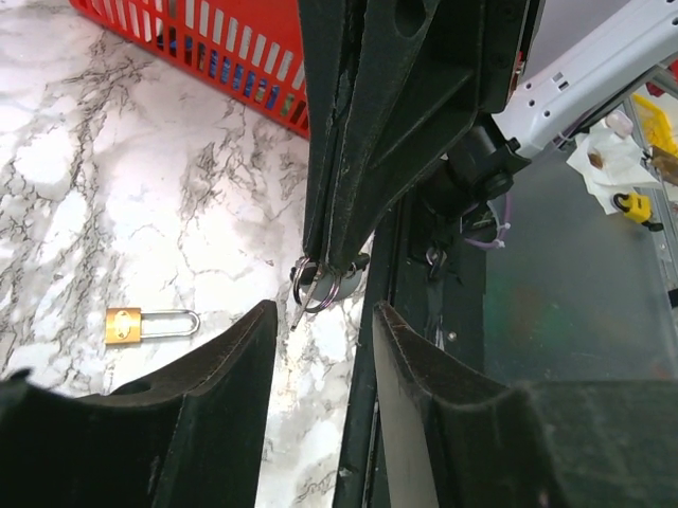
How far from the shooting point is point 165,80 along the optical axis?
468mm

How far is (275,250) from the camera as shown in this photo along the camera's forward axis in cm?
43.4

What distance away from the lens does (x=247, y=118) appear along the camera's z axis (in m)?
0.493

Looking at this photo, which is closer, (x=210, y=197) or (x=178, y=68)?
(x=210, y=197)

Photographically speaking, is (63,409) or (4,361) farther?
(4,361)

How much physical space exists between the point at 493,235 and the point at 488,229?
0.036 feet

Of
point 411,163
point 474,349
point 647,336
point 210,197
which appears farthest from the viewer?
point 647,336

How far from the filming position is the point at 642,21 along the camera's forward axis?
13.43 inches

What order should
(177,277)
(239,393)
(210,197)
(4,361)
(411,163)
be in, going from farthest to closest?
1. (210,197)
2. (177,277)
3. (4,361)
4. (411,163)
5. (239,393)

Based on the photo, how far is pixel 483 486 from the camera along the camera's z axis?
1.65 inches

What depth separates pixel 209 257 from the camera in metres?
0.402

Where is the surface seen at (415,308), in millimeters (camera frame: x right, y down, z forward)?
(84, 56, 473)

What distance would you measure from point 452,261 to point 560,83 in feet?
0.748

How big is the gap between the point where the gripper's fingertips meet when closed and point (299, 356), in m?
0.260

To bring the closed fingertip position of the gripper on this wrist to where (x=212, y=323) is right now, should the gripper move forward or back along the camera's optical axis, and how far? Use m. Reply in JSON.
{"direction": "forward", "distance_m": 0.227}

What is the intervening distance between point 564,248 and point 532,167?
0.488ft

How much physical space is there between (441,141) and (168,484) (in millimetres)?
135

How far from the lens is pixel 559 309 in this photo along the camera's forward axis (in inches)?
22.29

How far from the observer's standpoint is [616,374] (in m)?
0.558

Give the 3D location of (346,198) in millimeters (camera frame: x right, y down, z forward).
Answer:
(2, -19, 127)

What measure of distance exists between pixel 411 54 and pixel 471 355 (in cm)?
42.6

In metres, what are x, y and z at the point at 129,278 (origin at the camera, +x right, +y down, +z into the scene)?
(-0.187, 0.017, 0.364)

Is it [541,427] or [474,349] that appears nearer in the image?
[541,427]

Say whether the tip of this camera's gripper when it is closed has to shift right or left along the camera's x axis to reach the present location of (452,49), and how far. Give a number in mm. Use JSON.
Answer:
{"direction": "right", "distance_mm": 41}

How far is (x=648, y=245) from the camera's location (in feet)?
2.396

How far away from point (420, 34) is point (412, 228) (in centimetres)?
42.2

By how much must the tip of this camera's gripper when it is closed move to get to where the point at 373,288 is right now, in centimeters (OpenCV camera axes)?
(4.2, 1.4, 31.5)
